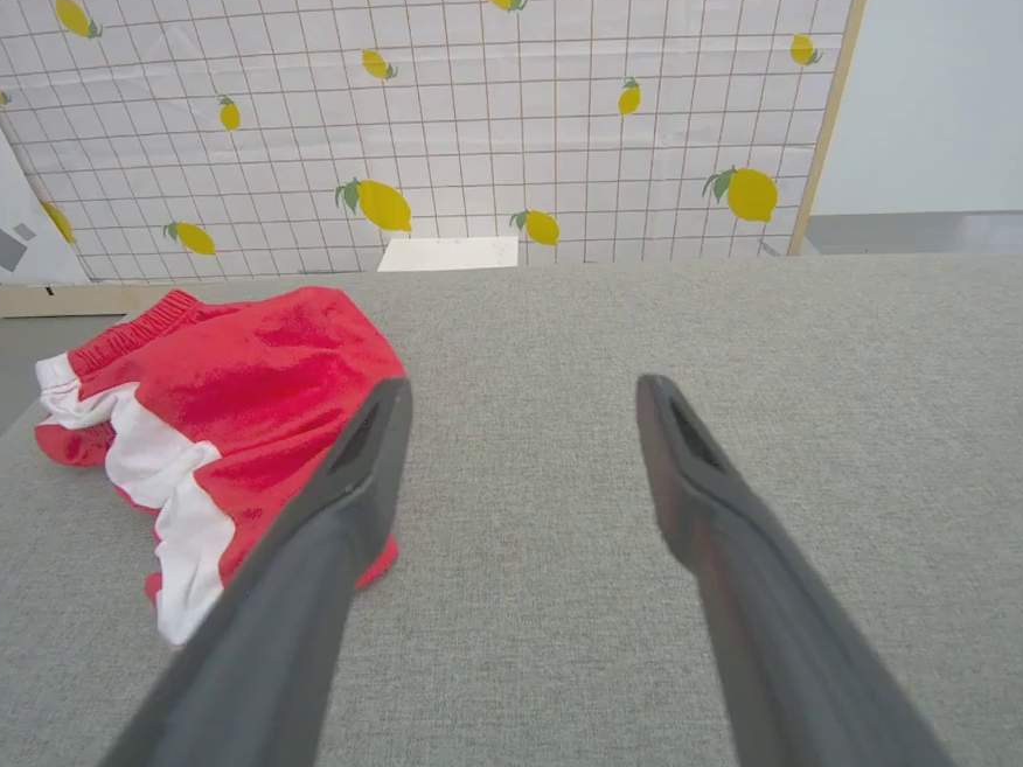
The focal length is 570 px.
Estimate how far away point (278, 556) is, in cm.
6.9
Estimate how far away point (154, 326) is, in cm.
28.6
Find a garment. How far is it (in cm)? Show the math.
Pixel: (206, 399)
Opposite edges: (123, 494), (376, 329)
Size in the image = sqrt((376 - 123)^2 + (494 - 329)^2) = 302 px
Physical size ≈ 14.7 cm
Depth = focal length * physical size / size in the image = 570 * 14.7 / 302 = 27.7 cm
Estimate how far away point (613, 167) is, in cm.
88.8
